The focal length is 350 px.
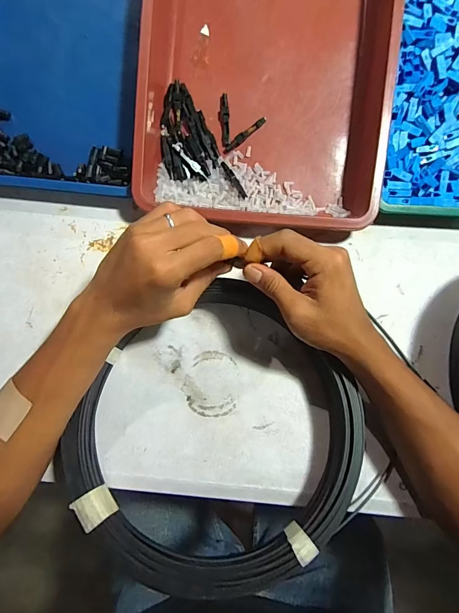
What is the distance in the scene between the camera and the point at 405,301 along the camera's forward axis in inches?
15.08

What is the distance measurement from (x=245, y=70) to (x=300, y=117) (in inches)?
3.34

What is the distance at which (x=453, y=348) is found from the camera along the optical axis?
0.343 metres

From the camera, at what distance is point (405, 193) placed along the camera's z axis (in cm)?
39.4

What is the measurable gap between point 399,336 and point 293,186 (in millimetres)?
211

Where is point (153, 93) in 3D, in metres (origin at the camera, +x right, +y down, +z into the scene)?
(-0.087, -0.246, 0.398)

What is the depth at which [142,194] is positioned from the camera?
0.375 meters

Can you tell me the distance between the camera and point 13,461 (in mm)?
266

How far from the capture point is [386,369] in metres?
0.282

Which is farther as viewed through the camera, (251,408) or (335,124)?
(335,124)

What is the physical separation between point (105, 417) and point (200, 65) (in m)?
0.408

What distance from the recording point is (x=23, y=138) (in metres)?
0.423

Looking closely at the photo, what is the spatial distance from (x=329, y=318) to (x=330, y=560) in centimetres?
33.2

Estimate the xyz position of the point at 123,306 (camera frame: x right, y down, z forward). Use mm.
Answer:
(-84, 0, 272)

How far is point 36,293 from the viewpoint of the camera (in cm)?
38.3

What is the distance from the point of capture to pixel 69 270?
393 millimetres

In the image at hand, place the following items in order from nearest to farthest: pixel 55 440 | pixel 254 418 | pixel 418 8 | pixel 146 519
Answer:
pixel 55 440, pixel 254 418, pixel 418 8, pixel 146 519

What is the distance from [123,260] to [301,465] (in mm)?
245

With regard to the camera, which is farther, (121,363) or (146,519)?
(146,519)

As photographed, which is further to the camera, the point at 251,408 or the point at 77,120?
the point at 77,120

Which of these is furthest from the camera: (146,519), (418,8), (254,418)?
(146,519)

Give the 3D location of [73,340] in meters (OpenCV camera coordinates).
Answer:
(-0.126, 0.027, 0.279)

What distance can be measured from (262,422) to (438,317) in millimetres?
221
